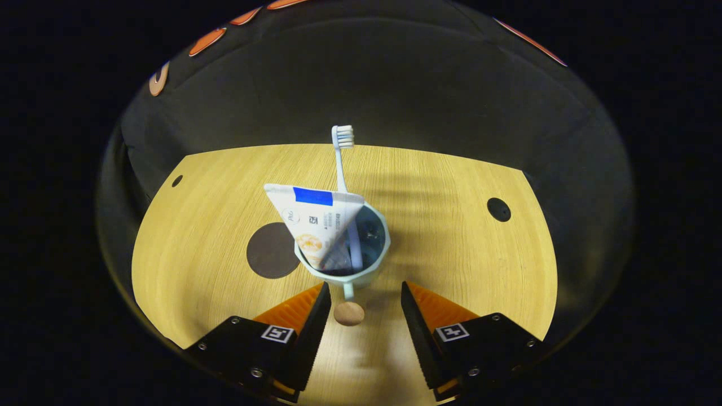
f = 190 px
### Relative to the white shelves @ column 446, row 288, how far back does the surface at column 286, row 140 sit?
This photo doesn't show any white shelves.

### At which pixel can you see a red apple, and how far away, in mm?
This photo doesn't show any red apple.

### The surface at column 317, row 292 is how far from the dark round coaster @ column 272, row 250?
166 mm

